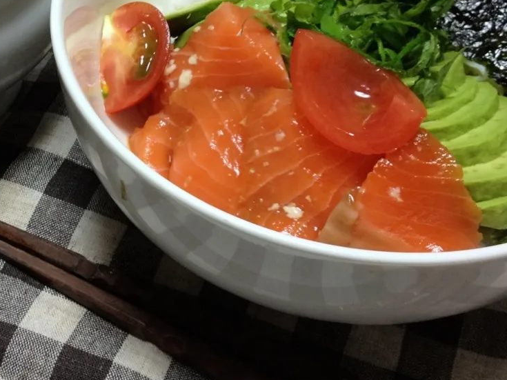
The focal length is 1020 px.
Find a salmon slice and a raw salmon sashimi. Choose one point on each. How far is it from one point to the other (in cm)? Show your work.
Salmon slice: pixel (293, 168), depth ~ 29.7 cm
Raw salmon sashimi: pixel (412, 203), depth ~ 29.2 cm
Offset across the image ~ 3.5 cm
Depth offset = 29.7 - 29.2 = 0.5 cm
Distance = sqrt(offset across the image**2 + depth offset**2) = sqrt(3.5**2 + 0.5**2) = 3.5 cm
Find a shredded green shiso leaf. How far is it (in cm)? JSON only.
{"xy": [372, 13], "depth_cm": 32.7}
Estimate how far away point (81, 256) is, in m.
0.335
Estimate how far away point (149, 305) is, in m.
0.321
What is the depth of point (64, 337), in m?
0.320
